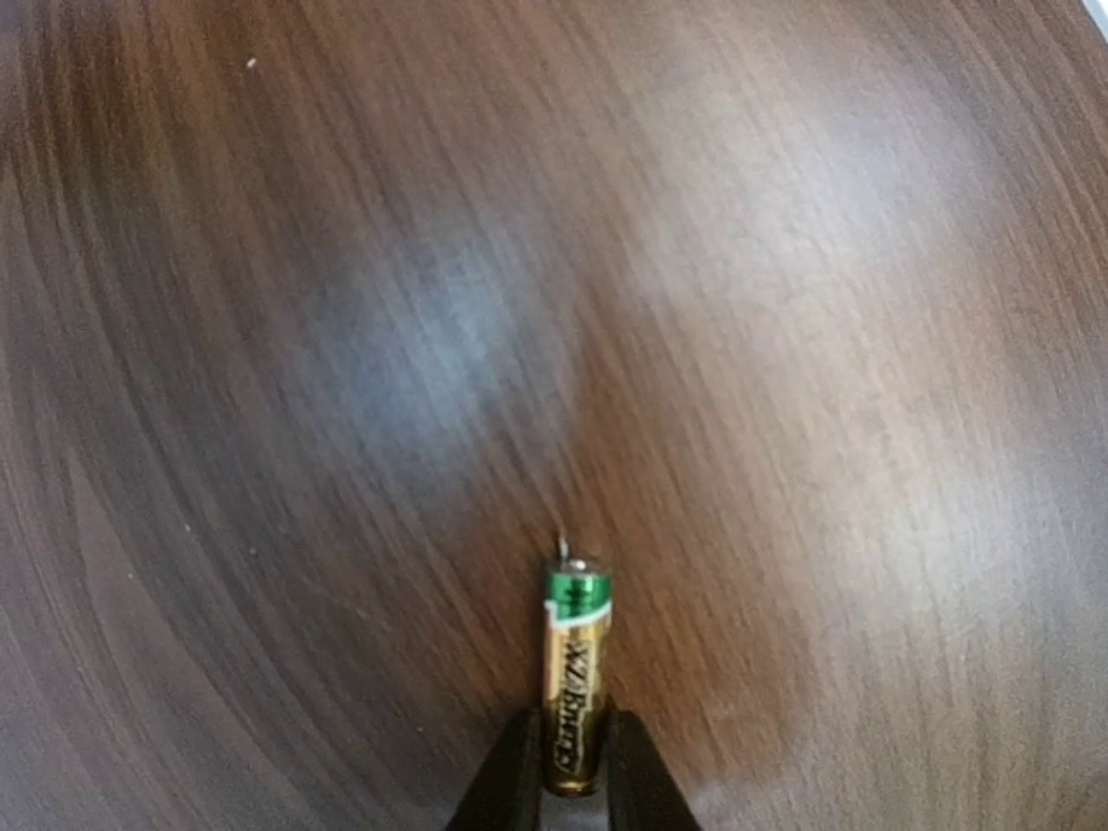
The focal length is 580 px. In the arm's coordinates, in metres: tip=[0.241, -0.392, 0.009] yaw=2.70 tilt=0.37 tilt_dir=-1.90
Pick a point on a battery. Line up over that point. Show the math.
Battery: pixel (579, 589)
Spot straight below the gripper: (575, 735)
Gap right in the picture ≈ 0.001 m
Gap up in the picture ≈ 0.029 m
Picture right, in the arm's axes = (cos(yaw), sin(yaw)) = (cos(2.70), sin(2.70)) = (-0.904, 0.427)
Picture up, in the arm's axes = (-sin(yaw), cos(yaw)) = (-0.427, -0.904)
Move = gap right · picture right + gap up · picture up = 0.001 · (-0.904, 0.427) + 0.029 · (-0.427, -0.904) = (-0.013, -0.026) m
Target = tip + move = (0.241, -0.392) + (-0.013, -0.026) = (0.228, -0.418) m
Length of the move = √((-0.013)² + (-0.026)²) = 0.029 m
Lined up to begin with (within 0.02 m)? 0.029 ≥ 0.02, so no
